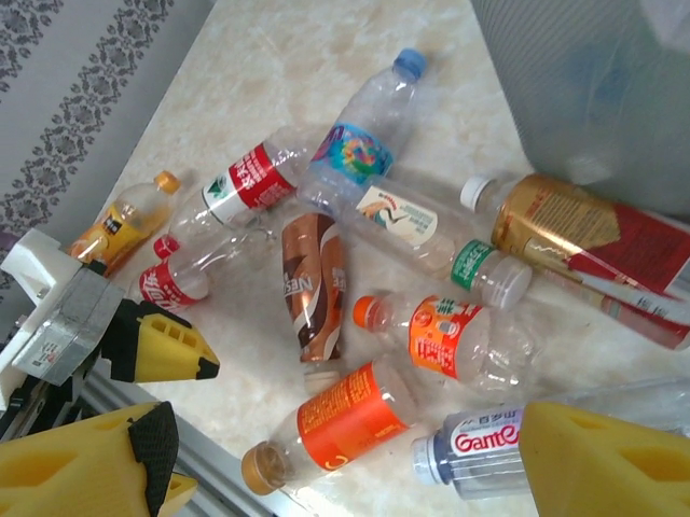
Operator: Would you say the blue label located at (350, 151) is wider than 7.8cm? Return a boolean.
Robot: false
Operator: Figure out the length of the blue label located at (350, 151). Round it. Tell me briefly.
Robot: Best guess, 7cm.
